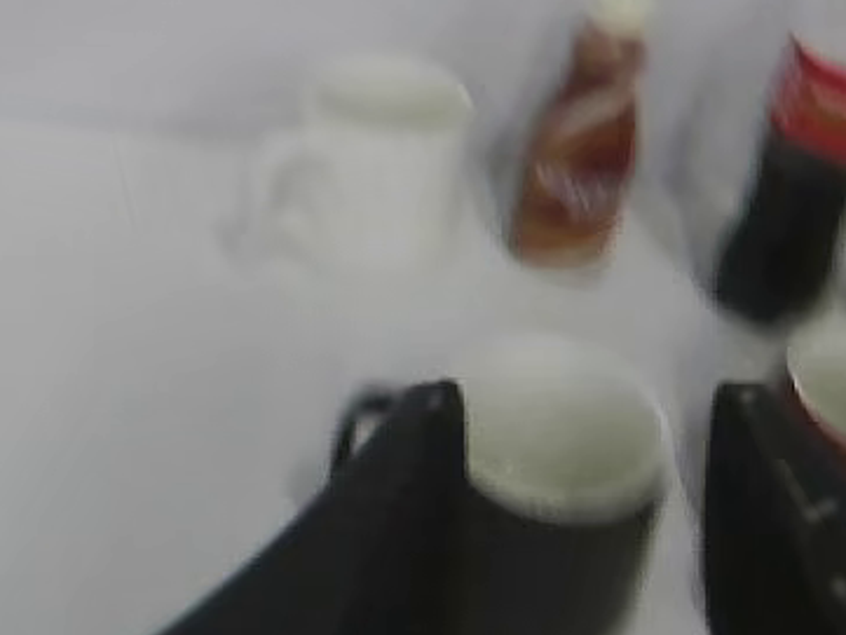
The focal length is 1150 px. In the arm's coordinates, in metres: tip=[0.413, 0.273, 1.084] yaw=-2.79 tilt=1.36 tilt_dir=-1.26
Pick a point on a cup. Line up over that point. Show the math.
Cup: at (554, 561)
Going straight down, the gripper lands: below the picture
Offset right in the picture ≈ 0.039 m
Offset up in the picture ≈ 0.149 m
Picture right, in the arm's axes = (cos(yaw), sin(yaw)) = (cos(-2.79), sin(-2.79)) = (-0.939, -0.344)
Picture up, in the arm's axes = (-sin(yaw), cos(yaw)) = (0.344, -0.939)
Move = offset right × picture right + offset up × picture up = 0.039 × (-0.939, -0.344) + 0.149 × (0.344, -0.939) = (0.015, -0.153) m
Goal = tip + move = (0.413, 0.273) + (0.015, -0.153) = (0.428, 0.120) m
Length of the move = √(0.015² + (-0.153)²) = 0.154 m
Lined up before moving (within 0.02 m)? 0.154 ≥ 0.02, so no
